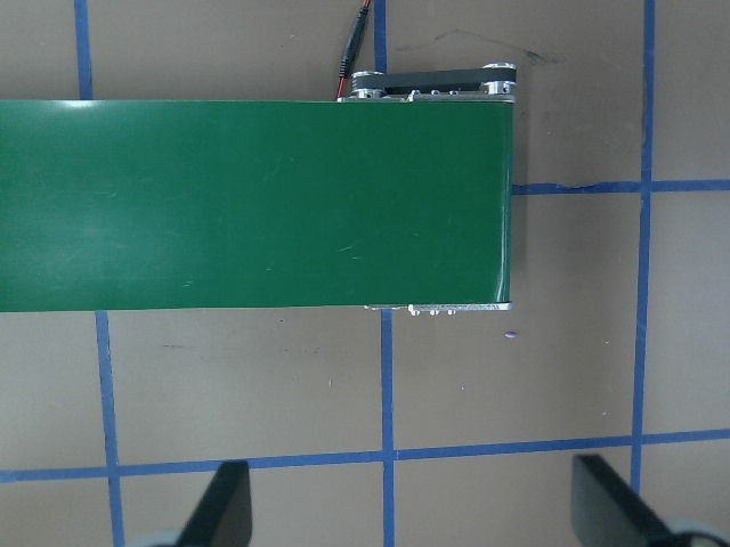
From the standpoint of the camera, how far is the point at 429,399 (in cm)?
48.4

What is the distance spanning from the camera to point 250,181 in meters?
0.381

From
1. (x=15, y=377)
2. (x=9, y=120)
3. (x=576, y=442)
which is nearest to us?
(x=9, y=120)

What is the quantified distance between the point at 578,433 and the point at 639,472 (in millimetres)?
76

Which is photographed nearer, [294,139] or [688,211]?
[294,139]

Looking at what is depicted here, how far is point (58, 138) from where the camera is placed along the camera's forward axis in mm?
368

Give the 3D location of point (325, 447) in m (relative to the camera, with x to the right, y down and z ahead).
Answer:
(-0.040, 0.159, 0.481)

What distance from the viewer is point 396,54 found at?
17.55 inches

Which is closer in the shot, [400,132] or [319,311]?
[400,132]

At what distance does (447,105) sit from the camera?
0.384m

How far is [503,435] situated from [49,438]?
408mm

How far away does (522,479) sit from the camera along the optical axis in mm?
500

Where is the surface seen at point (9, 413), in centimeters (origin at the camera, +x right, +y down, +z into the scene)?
(-31.3, 12.2, 45.6)

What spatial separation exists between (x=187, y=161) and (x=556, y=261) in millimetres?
323

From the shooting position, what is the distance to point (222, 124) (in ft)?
1.230

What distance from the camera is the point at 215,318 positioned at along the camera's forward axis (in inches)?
18.10

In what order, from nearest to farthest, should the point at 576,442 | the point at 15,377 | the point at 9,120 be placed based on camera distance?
the point at 9,120
the point at 15,377
the point at 576,442

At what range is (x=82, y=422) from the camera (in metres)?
0.461

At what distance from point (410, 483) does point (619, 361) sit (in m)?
0.227

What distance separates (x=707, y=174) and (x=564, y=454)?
29.1 cm

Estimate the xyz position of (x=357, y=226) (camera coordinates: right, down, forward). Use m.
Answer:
(-0.009, -0.035, 0.390)

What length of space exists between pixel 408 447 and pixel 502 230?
22.2 cm

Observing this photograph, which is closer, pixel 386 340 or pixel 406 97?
pixel 406 97
